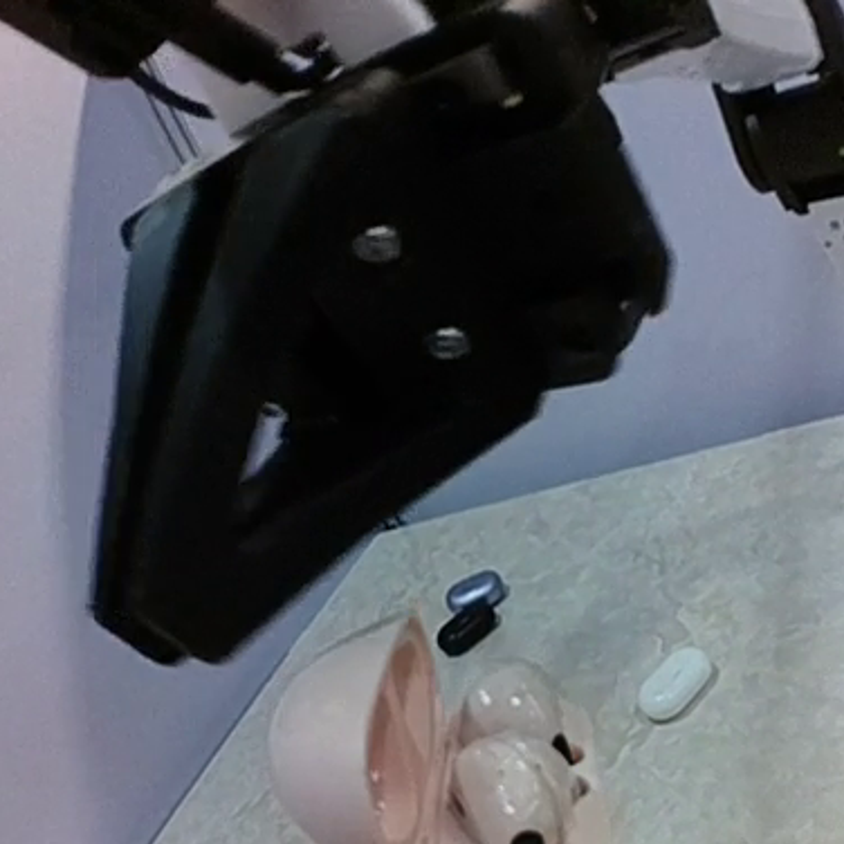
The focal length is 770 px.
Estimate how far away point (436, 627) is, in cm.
81.3
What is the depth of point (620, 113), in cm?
74.4
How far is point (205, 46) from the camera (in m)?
0.102
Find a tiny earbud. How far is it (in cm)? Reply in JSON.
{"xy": [512, 786], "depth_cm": 8.0}
